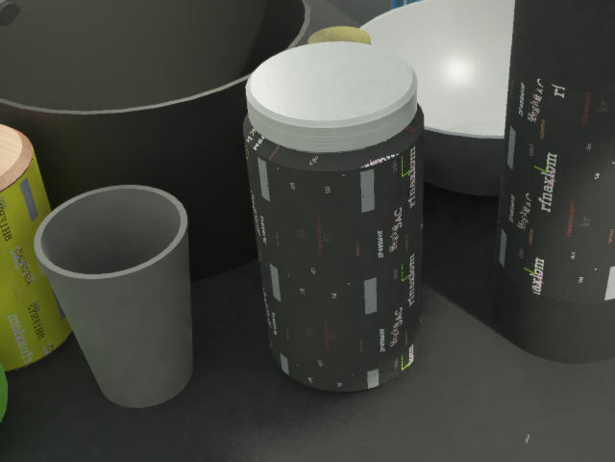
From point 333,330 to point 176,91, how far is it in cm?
30.1

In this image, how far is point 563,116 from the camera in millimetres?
374

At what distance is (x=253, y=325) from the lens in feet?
1.600

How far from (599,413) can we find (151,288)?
213mm

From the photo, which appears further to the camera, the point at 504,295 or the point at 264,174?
the point at 504,295

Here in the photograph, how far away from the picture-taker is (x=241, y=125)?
47.5 cm

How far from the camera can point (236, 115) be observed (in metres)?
0.470

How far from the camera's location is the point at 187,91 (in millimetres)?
657

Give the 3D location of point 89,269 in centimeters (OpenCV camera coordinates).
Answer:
(-10.6, 1.8, 44.7)

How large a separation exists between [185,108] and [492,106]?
26.2 cm

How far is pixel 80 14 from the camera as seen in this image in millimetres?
606

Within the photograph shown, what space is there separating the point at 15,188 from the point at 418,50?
0.315 m

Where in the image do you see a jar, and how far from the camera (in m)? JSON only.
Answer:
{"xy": [338, 211], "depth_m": 0.373}

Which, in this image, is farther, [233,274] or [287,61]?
[233,274]

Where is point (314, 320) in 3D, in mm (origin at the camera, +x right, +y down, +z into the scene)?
(3, 40, 414)

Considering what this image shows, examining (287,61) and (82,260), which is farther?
(82,260)

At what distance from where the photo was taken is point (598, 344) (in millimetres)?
444

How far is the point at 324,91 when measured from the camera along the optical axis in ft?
1.218
